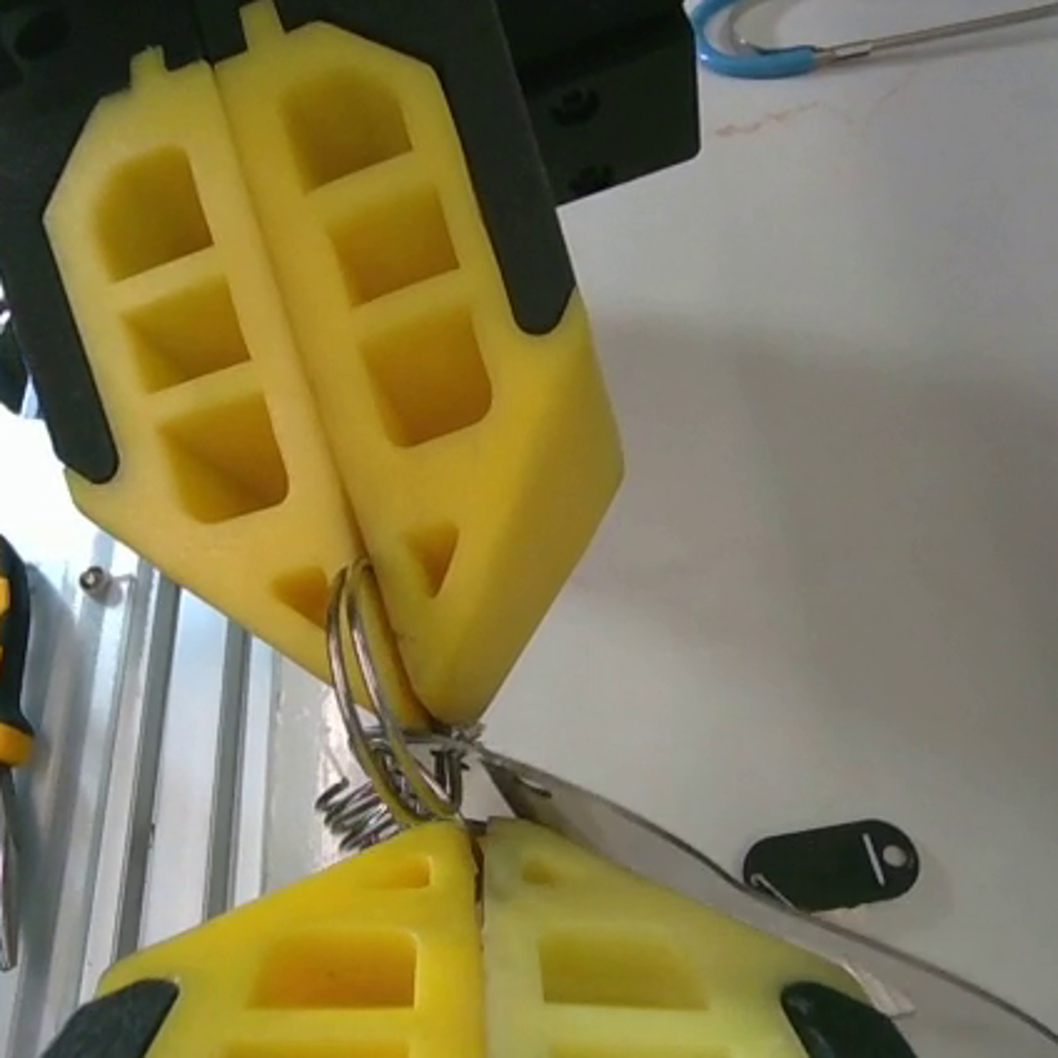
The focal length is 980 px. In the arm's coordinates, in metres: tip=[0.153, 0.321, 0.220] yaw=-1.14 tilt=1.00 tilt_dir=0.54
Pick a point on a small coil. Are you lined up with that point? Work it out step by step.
Small coil: at (402, 762)
Where the gripper would land if lowered straight down: (605, 1011)
Error right in the picture ~ -0.005 m
Error up in the picture ~ 0.008 m
Picture right, in the arm's axes = (cos(yaw), sin(yaw)) = (cos(-1.14), sin(-1.14)) = (0.418, -0.909)
Picture up, in the arm's axes = (-sin(yaw), cos(yaw)) = (0.909, 0.418)
Move = error right * picture right + error up * picture up = -0.005 * (0.418, -0.909) + 0.008 * (0.909, 0.418) = (0.005, 0.008) m
Goal = tip + move = (0.153, 0.321) + (0.005, 0.008) = (0.158, 0.329) m
Distance to move = sqrt(0.005**2 + 0.008**2) = 0.009 m
Lined up (within 0.02 m)? 0.009 < 0.02, so yes
